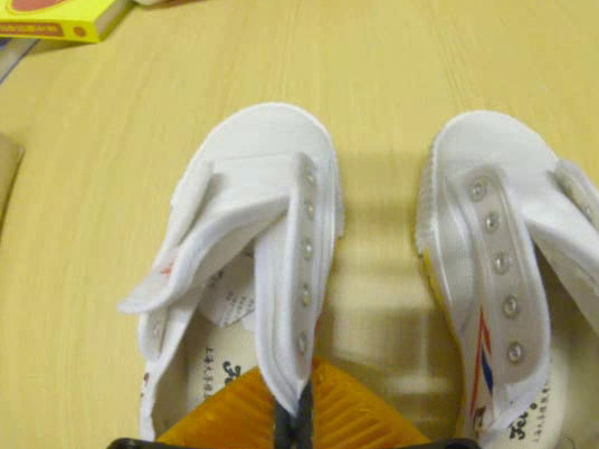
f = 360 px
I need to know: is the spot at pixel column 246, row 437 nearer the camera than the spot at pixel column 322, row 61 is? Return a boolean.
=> true
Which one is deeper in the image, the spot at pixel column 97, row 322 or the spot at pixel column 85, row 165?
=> the spot at pixel column 85, row 165
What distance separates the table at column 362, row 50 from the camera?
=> 0.25 metres
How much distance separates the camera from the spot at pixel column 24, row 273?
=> 0.21 metres
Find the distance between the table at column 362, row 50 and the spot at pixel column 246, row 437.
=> 0.29 metres
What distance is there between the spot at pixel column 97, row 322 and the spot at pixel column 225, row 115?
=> 0.18 metres
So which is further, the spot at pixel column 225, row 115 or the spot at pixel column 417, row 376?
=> the spot at pixel column 225, row 115
